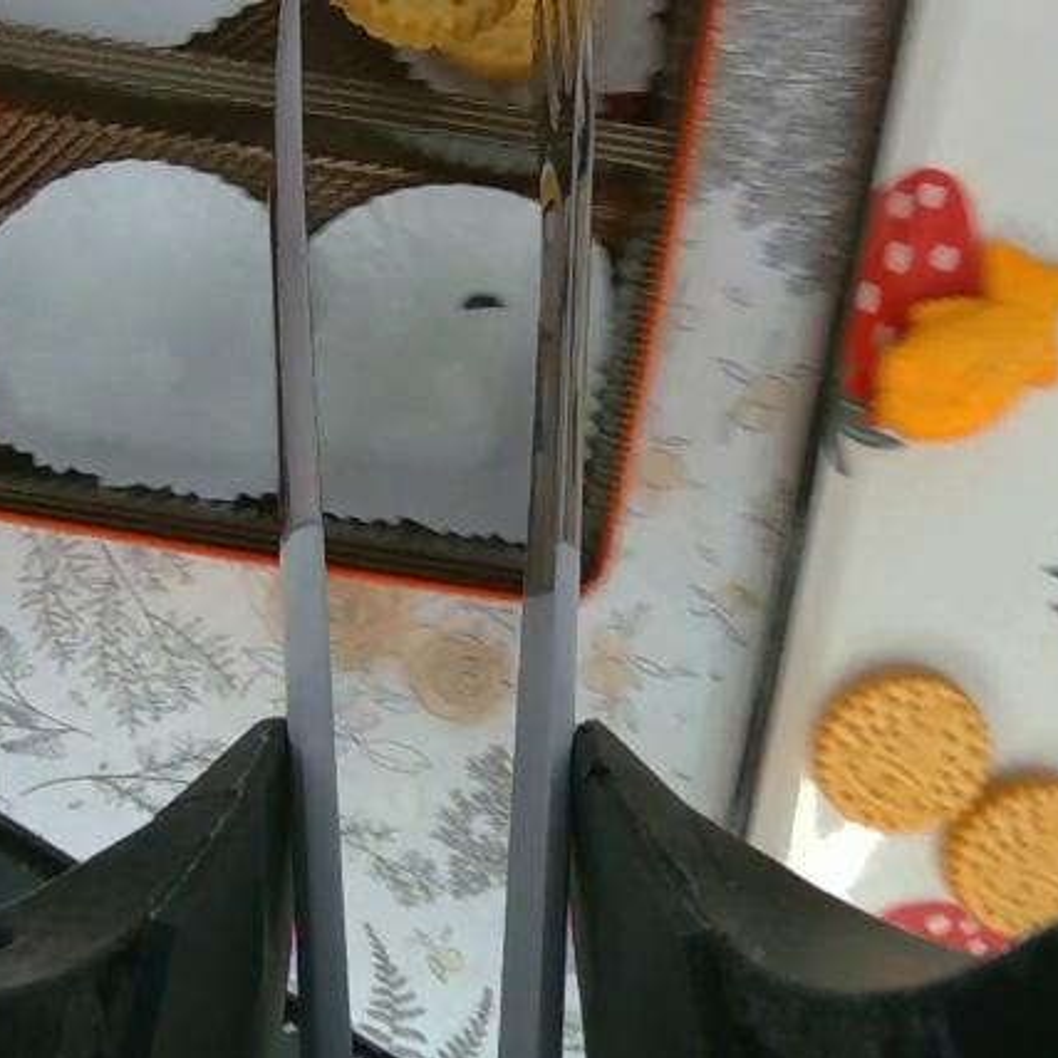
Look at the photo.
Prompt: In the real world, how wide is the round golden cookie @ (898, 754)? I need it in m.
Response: 0.050

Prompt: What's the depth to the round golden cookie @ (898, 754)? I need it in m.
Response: 0.300

